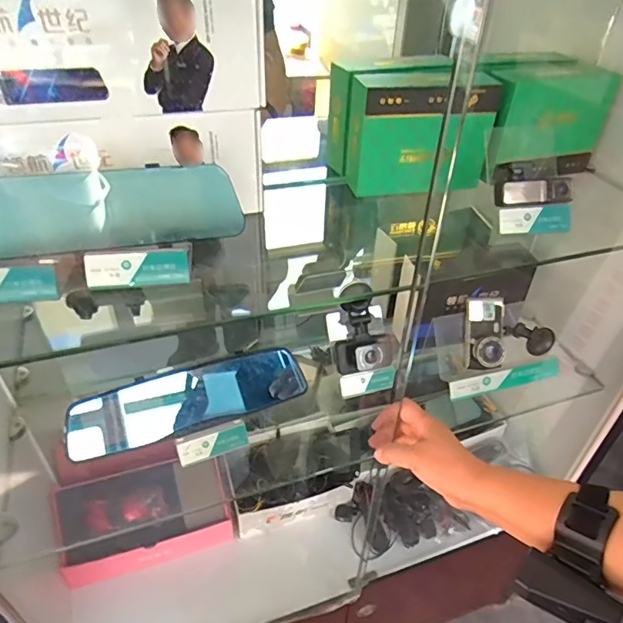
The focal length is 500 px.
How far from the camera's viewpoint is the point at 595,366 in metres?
0.87

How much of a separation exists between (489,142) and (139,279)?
439 mm

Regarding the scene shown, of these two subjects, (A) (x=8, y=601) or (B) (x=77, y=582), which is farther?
(B) (x=77, y=582)

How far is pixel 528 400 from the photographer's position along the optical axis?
3.089 feet

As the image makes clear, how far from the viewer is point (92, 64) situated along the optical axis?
1.529 feet

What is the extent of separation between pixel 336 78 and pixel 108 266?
363 millimetres

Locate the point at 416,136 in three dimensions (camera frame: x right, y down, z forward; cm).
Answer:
(12.5, -20.7, 60.5)

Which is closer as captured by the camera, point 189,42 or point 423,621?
point 189,42

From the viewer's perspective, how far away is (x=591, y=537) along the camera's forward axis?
0.35 metres

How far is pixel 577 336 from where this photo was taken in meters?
0.85

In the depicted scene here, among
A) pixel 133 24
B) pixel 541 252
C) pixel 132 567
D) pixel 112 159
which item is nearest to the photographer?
pixel 133 24

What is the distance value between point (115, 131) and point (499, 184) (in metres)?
0.41

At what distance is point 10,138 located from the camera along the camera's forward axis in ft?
1.57

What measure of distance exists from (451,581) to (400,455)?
92.5 cm

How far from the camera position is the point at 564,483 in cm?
38.9

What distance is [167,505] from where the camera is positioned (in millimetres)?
830

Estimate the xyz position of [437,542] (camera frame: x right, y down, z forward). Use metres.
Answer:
(0.220, 0.405, 0.856)

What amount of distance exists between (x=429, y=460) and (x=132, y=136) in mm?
418

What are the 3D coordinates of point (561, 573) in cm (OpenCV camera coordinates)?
(18.0, 18.9, 34.8)

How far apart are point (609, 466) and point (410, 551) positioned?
38.38 inches

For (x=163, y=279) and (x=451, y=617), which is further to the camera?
(x=451, y=617)

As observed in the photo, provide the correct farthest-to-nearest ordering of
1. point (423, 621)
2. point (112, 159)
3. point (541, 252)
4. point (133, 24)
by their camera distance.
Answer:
point (423, 621)
point (541, 252)
point (112, 159)
point (133, 24)

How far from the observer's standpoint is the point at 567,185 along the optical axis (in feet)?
1.85
